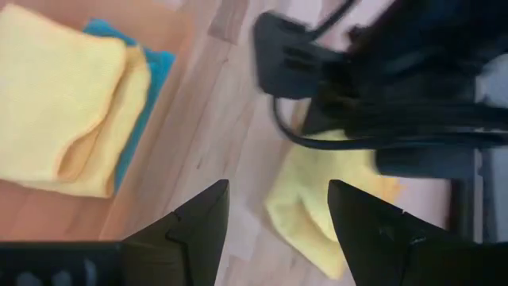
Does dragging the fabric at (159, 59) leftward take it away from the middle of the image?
yes

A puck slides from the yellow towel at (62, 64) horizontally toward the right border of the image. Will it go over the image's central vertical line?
yes

